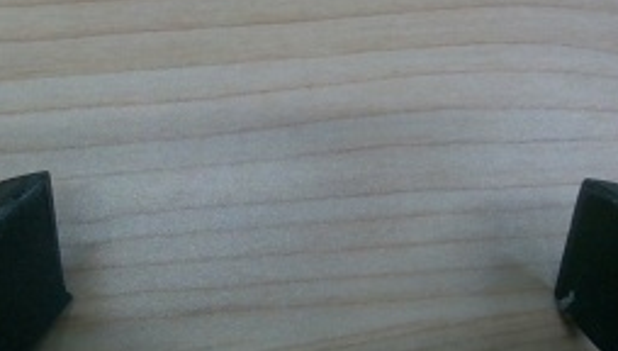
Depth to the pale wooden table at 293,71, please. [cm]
12.1 centimetres.

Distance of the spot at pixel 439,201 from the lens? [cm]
11.1 centimetres.

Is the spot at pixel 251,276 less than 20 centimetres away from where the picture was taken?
Yes.

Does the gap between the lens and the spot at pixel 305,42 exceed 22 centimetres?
No.

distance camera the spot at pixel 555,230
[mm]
111 millimetres.

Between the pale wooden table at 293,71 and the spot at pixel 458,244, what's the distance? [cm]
5.2 centimetres.

